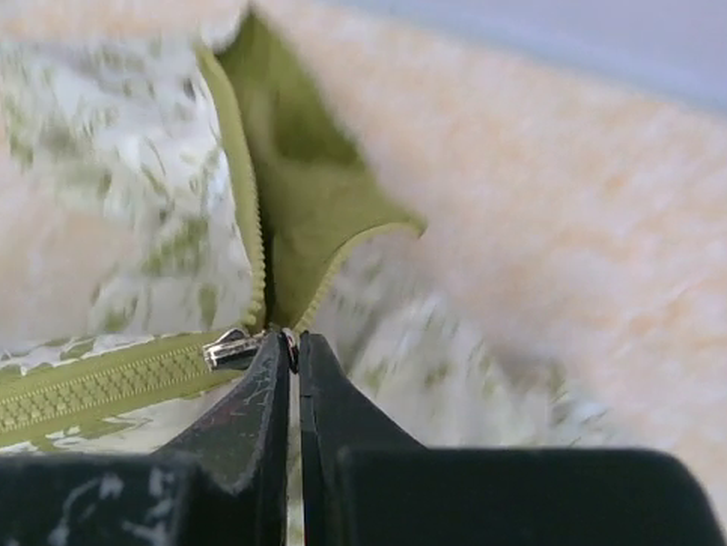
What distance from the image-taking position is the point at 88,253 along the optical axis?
40.5cm

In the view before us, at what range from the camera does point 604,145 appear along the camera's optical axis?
448mm

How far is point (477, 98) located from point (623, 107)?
11.0cm

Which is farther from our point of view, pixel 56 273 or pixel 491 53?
pixel 491 53

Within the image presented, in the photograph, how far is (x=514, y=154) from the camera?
0.443m

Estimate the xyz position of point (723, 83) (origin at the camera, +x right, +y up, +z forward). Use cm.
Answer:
(26.9, 14.2, 45.8)

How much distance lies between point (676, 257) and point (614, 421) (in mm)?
127

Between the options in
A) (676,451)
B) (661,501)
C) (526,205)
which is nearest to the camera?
(661,501)

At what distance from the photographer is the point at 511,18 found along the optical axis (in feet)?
1.535

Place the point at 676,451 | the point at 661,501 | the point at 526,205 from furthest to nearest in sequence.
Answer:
the point at 526,205 > the point at 676,451 > the point at 661,501

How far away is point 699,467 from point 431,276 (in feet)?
0.653

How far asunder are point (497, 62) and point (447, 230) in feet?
0.494

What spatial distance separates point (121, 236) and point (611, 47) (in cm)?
39.6

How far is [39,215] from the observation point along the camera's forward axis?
0.413 m

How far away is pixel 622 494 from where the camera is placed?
34 mm

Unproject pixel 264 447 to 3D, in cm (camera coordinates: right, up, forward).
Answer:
(-1.3, -2.3, 7.8)

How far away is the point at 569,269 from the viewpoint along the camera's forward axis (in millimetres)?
416

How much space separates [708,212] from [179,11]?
0.435m

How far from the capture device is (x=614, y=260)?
420 mm

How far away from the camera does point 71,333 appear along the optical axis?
387mm

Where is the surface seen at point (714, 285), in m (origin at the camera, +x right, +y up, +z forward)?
(0.237, -0.008, 0.417)

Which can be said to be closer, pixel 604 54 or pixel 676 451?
pixel 676 451
